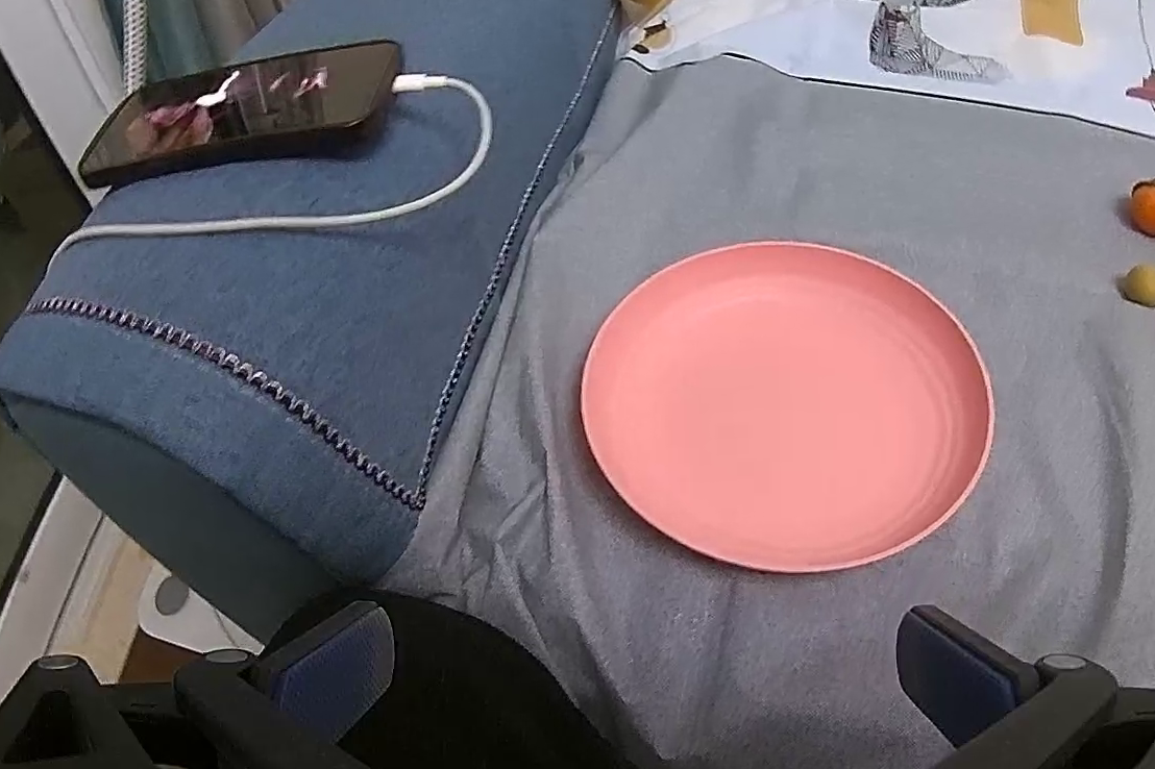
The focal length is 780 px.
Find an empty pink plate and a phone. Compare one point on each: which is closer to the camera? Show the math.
Empty pink plate: at (787, 402), depth ≈ 38.4 cm
Phone: at (244, 107), depth ≈ 30.2 cm
Compare the depths: 30.2 < 38.4
Answer: phone
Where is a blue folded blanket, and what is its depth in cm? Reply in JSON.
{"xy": [337, 269], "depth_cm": 28.6}
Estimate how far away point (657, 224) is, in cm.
46.8
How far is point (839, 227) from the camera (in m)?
0.468
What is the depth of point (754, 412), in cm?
38.2
